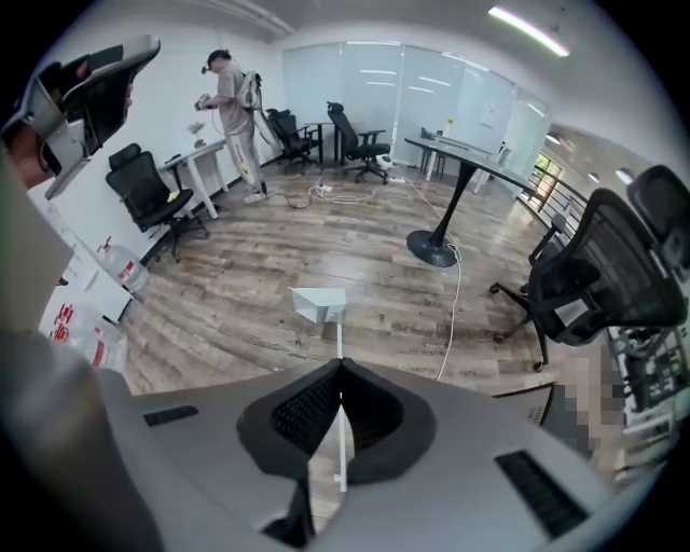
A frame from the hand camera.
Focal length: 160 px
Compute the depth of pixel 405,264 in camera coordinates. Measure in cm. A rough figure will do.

~107 centimetres

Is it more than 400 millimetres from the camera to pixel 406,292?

yep

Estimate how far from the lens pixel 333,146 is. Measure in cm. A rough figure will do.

~276 centimetres

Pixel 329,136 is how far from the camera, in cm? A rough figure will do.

~262 centimetres

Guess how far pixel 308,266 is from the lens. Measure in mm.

~1042 millimetres

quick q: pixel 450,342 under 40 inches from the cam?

yep

